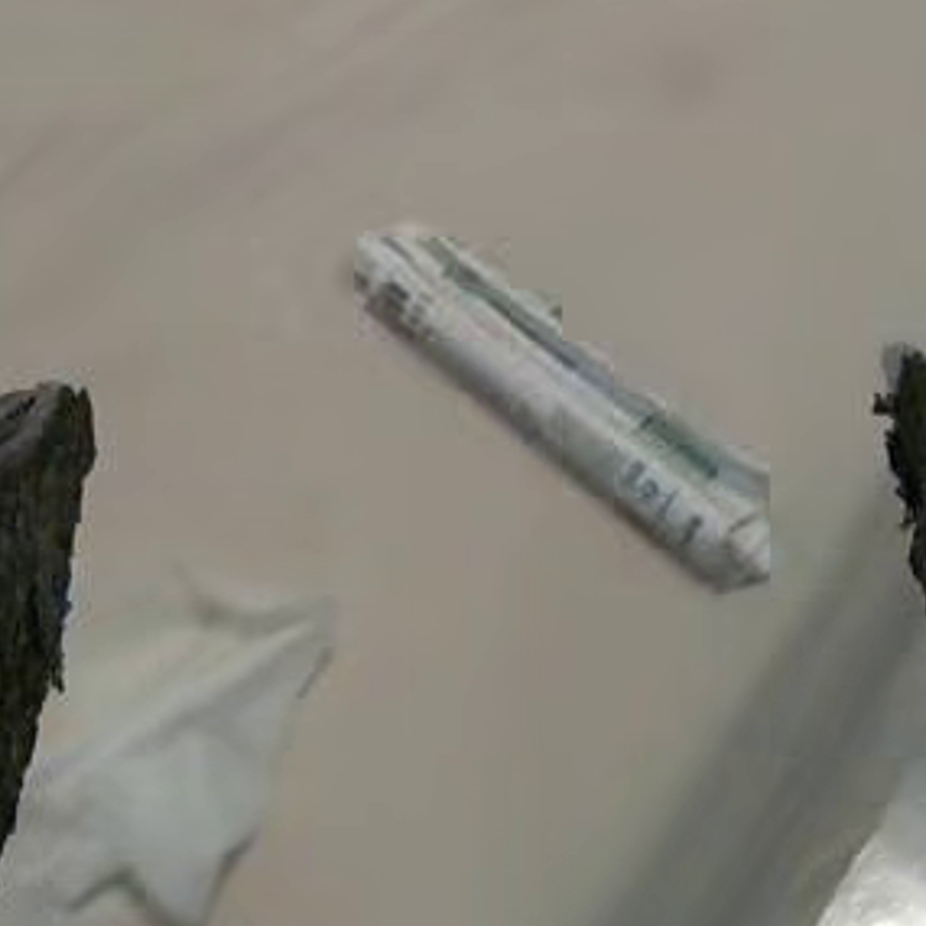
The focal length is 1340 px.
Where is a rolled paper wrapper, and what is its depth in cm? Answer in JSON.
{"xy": [560, 401], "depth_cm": 37.9}
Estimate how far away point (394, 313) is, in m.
0.41
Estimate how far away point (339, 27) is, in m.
0.48
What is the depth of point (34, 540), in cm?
9.9
